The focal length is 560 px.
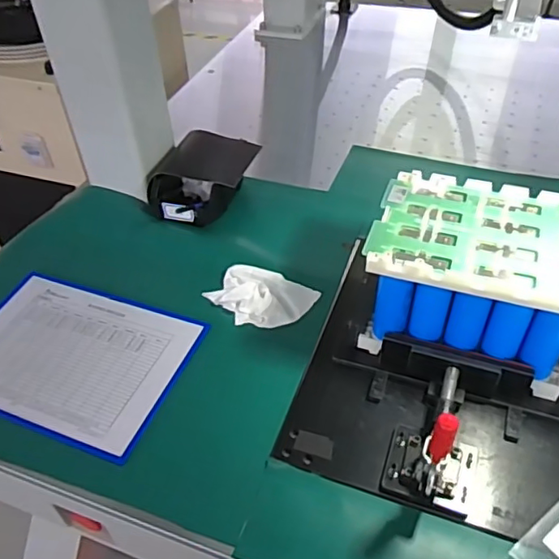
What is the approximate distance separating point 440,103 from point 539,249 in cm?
63.1

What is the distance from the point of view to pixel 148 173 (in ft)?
2.96

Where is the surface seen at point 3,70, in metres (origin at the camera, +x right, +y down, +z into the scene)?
(-0.626, -0.474, 1.263)

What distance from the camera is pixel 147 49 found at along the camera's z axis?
840mm

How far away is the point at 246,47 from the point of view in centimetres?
147.5

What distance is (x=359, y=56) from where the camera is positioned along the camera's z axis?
65.23 inches

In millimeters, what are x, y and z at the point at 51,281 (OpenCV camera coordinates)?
(-342, 3, 830)

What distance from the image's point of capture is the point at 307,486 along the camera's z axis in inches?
23.48

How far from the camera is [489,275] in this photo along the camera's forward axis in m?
0.59

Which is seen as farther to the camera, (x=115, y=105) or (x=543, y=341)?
(x=115, y=105)

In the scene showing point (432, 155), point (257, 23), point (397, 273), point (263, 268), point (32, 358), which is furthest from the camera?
point (257, 23)

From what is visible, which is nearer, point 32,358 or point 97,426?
point 97,426

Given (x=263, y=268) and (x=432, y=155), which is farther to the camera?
(x=432, y=155)

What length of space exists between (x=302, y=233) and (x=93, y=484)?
0.50m

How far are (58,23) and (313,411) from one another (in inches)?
24.85

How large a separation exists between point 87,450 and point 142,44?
0.58 metres

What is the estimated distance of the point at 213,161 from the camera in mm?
926

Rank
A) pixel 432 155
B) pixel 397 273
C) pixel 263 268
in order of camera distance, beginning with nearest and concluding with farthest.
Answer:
1. pixel 397 273
2. pixel 263 268
3. pixel 432 155

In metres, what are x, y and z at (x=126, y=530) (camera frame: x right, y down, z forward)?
(-0.183, 0.300, 0.657)

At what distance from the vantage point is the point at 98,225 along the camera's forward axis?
2.899ft

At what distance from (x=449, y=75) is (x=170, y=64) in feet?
2.35

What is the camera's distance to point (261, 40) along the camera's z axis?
1499 millimetres

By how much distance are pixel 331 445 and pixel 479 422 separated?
17.2cm
